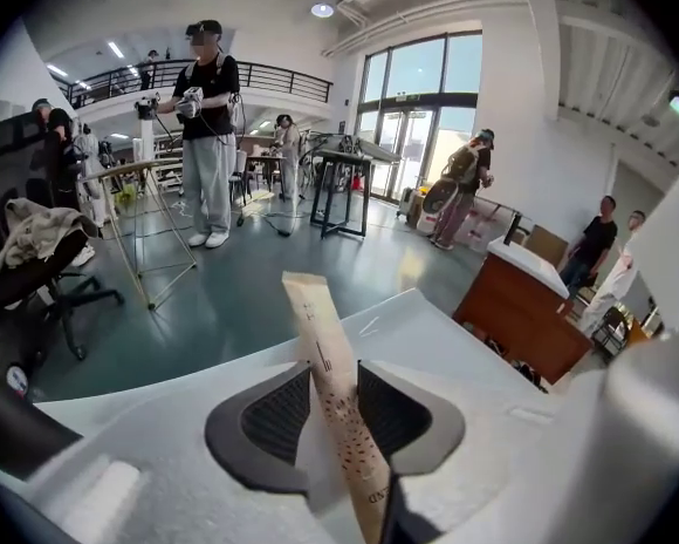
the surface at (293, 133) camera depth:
2.44 m
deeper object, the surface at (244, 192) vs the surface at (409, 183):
the surface at (409, 183)
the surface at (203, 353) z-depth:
0.55 m
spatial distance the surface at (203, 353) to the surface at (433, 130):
4.67 m
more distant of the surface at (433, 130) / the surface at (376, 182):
the surface at (376, 182)
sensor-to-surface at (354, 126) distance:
4.28 m
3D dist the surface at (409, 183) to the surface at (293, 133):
2.66 m
